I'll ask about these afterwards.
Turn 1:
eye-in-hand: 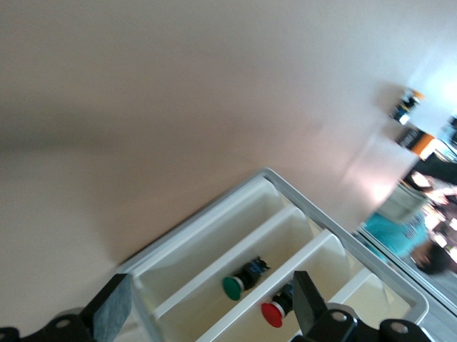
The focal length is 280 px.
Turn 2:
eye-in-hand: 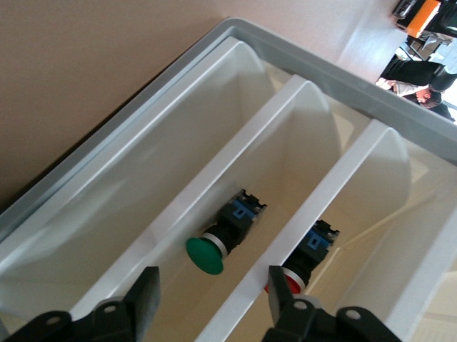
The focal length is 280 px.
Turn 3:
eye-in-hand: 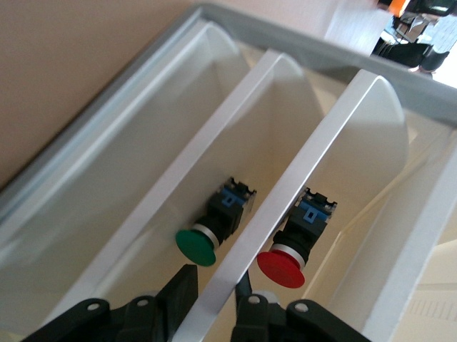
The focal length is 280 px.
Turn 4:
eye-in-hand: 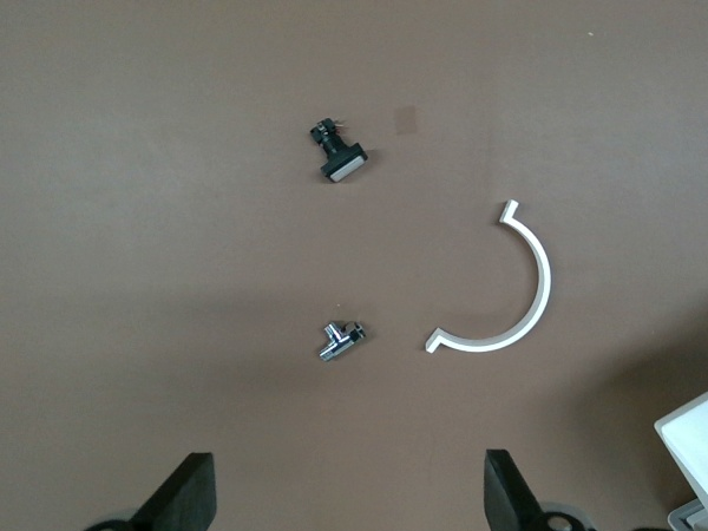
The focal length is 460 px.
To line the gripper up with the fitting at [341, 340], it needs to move 0.036m left.
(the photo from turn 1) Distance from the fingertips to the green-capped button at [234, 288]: 0.287m.
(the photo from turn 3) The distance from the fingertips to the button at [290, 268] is 0.057m.
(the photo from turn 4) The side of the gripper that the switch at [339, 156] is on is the left.
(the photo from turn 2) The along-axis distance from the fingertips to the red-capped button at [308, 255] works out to 0.050m.
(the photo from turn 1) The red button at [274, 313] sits 0.271m from the gripper's fingertips.
